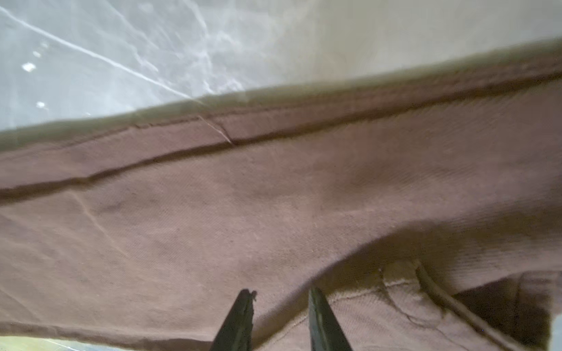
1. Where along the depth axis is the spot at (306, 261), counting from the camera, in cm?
About 13.9 centimetres
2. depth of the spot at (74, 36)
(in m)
About 0.082 metres
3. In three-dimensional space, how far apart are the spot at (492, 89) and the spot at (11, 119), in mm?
About 201 millimetres
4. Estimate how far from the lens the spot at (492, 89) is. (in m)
About 0.077 metres
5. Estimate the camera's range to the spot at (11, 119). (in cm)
About 10.5 centimetres
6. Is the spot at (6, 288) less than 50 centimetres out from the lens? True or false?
True
